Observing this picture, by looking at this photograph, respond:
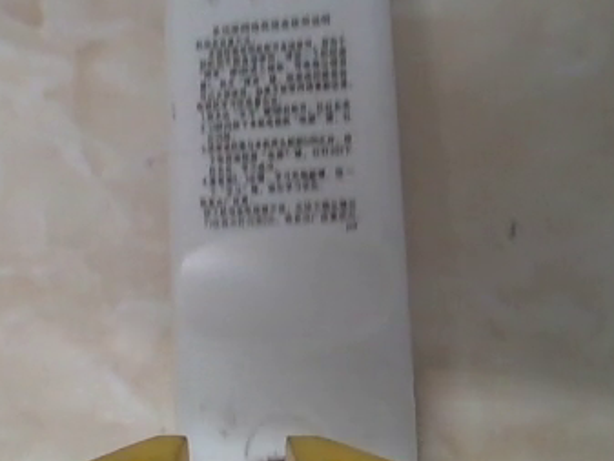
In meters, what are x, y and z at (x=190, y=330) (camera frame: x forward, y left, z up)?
(0.145, 0.024, -0.020)

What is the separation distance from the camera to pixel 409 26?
0.16m

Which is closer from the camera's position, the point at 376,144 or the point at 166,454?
the point at 166,454

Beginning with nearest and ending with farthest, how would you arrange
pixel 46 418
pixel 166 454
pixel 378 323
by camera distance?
pixel 166 454
pixel 378 323
pixel 46 418

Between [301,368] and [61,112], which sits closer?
[301,368]

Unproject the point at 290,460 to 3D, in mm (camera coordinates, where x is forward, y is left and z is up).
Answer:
(86, 2, -27)

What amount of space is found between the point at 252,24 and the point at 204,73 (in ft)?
0.05

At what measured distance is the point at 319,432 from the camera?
0.14 meters

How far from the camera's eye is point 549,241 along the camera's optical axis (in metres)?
0.16

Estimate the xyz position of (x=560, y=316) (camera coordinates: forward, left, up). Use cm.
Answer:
(15.6, -5.2, -1.8)

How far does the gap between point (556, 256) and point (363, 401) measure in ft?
0.17

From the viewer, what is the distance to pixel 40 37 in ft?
0.56

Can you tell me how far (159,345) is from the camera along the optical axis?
163mm

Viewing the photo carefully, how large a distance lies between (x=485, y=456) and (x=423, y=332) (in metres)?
0.03

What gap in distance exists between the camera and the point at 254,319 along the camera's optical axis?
0.14 m

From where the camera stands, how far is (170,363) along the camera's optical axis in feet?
0.53

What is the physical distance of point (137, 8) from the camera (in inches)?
6.62

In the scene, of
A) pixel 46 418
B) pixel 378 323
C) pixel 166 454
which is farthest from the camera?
pixel 46 418

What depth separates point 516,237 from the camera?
15.8 cm

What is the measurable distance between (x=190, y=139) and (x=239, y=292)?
33 mm

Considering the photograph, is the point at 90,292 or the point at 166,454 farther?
the point at 90,292

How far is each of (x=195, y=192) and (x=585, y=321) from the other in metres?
0.09

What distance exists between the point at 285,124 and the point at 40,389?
0.279 ft
